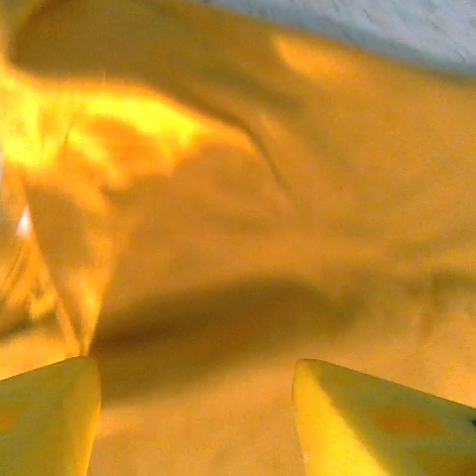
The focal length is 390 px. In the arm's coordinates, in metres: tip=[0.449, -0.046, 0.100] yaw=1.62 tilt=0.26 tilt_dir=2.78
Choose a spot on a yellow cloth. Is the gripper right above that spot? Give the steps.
Yellow cloth: at (255, 195)
Going straight down, the gripper lands at: (177, 268)
Gap right in the image ≈ 0.035 m
Gap up in the image ≈ 0.033 m
Image right, in the arm's axes = (cos(yaw), sin(yaw)) = (cos(1.62), sin(1.62)) = (-0.049, 0.999)
Image up, in the arm's axes = (-sin(yaw), cos(yaw)) = (-0.999, -0.049)
Move = gap right × image right + gap up × image up = 0.035 × (-0.049, 0.999) + 0.033 × (-0.999, -0.049) = (-0.035, 0.033) m
Target = tip + move = (0.449, -0.046) + (-0.035, 0.033) = (0.414, -0.013) m
Length of the move = √((-0.035)² + 0.033²) = 0.048 m
Lined up (within 0.02 m)? 0.048 ≥ 0.02, so no
